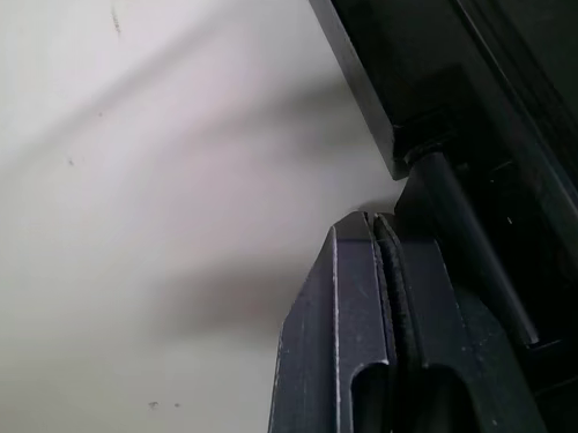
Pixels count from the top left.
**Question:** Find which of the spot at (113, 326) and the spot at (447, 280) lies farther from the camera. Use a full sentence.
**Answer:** Ranking the spot at (113, 326) and the spot at (447, 280) by depth, the farther comes out as the spot at (113, 326).

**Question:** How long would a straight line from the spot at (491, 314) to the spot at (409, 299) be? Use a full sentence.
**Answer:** The straight-line distance between the spot at (491, 314) and the spot at (409, 299) is 12 millimetres.

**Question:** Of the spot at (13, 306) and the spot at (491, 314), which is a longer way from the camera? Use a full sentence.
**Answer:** Of the spot at (13, 306) and the spot at (491, 314), the more distant from the viewpoint is the spot at (13, 306).

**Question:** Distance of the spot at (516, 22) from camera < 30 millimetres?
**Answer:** Nope

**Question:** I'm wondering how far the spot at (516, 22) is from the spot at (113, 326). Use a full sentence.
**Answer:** Measured point to point, the spot at (113, 326) and the spot at (516, 22) are 103 millimetres apart.

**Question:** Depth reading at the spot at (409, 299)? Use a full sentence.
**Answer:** The range from the camera to the spot at (409, 299) is 67 millimetres.

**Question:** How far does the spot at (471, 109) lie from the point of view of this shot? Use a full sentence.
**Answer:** The camera sees the spot at (471, 109) at a depth of 77 millimetres.

